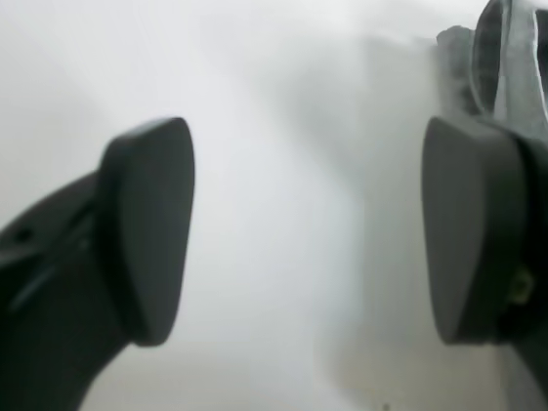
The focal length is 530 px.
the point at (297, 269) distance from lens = 240 mm
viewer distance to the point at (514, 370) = 237 mm
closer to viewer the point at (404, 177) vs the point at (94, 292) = the point at (94, 292)
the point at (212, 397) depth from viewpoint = 221 mm
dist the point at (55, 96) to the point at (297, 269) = 137 mm
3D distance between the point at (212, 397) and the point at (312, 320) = 51 mm
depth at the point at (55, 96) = 253 mm
